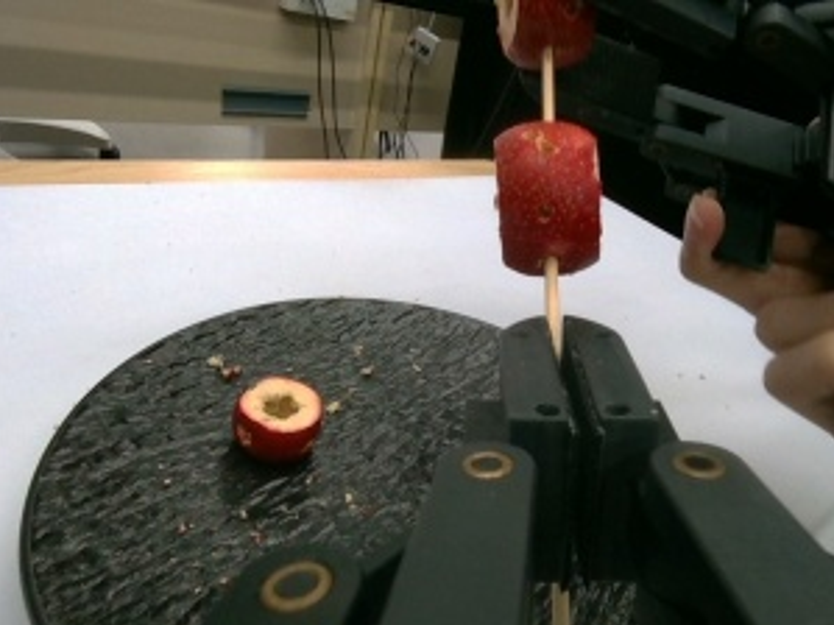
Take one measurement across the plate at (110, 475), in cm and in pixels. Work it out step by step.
Real size ≈ 19.6 cm
Edge pixels: (24, 585), (484, 324)
Apparent size = √((484 − 24)² + (585 − 324)²) = 529 px
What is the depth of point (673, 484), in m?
0.067
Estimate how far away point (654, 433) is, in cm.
7.9
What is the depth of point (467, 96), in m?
1.622
